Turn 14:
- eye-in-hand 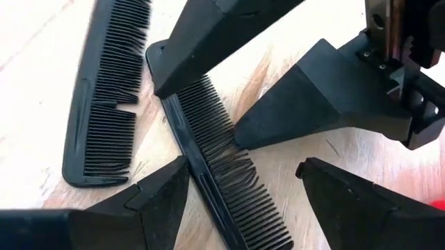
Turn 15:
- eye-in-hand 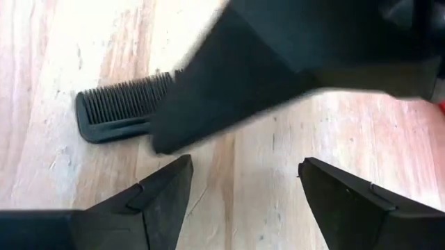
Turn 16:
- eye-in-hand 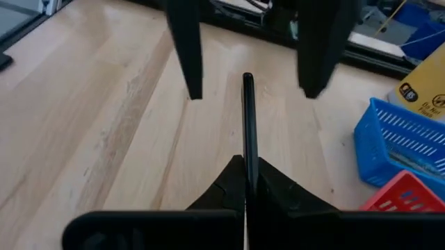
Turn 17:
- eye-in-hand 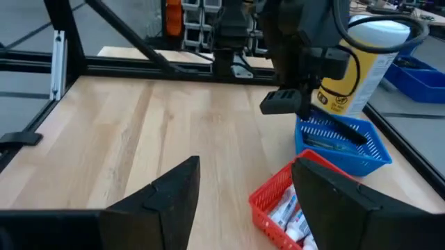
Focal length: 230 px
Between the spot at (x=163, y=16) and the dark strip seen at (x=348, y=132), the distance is 2332 millimetres.
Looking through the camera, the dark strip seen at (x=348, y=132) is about 449 millimetres away.
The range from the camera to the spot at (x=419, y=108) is 2290 millimetres.
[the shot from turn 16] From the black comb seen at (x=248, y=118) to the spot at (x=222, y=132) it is 188 millimetres.
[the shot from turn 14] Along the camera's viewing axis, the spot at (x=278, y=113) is 103 millimetres out.
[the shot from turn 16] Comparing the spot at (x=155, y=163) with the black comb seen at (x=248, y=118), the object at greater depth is the spot at (x=155, y=163).
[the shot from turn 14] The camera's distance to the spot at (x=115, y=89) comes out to 111 millimetres.
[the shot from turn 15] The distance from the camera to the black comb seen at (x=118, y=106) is 103 millimetres.
